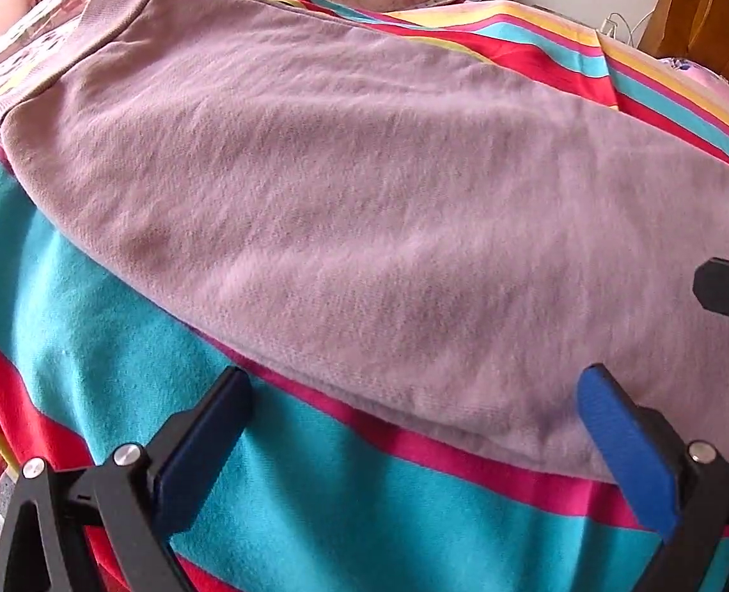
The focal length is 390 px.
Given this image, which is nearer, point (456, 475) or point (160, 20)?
point (456, 475)

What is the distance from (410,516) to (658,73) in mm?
513

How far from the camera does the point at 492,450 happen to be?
0.105 metres

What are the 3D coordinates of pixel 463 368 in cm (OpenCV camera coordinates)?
(2.8, 2.1, 10.9)

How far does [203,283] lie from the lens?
4.52 inches

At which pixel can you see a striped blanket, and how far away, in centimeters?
(98, 327), 11.6 centimeters

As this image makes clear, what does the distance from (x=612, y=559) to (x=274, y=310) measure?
0.434 ft

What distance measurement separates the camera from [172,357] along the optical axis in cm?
11.5

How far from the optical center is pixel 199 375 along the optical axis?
0.113m

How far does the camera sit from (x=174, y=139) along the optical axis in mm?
134

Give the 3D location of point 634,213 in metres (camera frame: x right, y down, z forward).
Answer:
(0.118, -0.034, 0.141)

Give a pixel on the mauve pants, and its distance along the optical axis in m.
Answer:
[322, 173], 0.135 m

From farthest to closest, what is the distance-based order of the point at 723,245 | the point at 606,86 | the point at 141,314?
the point at 606,86
the point at 723,245
the point at 141,314

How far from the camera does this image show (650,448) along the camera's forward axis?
6.5 cm

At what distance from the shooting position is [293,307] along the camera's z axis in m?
0.114

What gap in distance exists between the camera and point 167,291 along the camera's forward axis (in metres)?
0.113

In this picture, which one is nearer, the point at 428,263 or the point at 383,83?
the point at 428,263

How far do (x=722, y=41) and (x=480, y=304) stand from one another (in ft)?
5.376

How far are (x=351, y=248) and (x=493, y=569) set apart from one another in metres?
0.107
